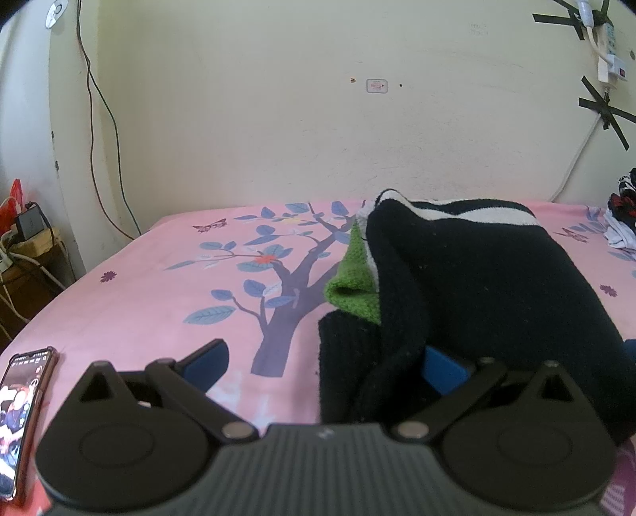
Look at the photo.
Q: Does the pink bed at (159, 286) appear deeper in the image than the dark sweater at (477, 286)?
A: Yes.
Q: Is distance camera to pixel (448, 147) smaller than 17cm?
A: No.
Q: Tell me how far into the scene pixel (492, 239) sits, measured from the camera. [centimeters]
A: Close to 16.0cm.
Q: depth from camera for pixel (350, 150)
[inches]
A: It's 17.8in away.
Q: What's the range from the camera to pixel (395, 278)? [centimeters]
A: I'd estimate 14.0cm.
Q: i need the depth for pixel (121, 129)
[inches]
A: Approximately 17.5in.
